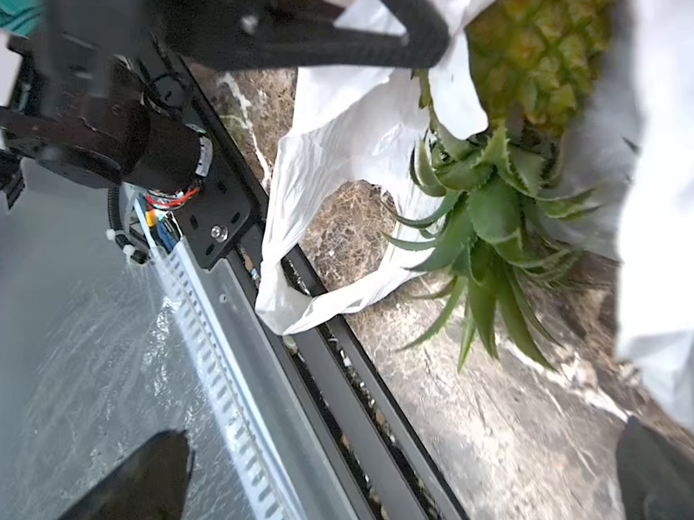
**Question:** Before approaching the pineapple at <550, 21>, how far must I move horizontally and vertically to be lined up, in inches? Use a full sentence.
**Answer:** The sideways and vertical offset from the gripper's axis to the pineapple at <550, 21> is 2.4 inches right and 2.7 inches up.

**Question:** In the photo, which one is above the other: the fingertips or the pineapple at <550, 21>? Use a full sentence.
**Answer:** In the photo, the pineapple at <550, 21> is above the fingertips.

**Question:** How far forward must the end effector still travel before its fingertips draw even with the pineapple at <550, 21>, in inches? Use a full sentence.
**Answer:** Only counting the approach direction, the pineapple at <550, 21> is forward of the fingertip plane by 4.9 inches.

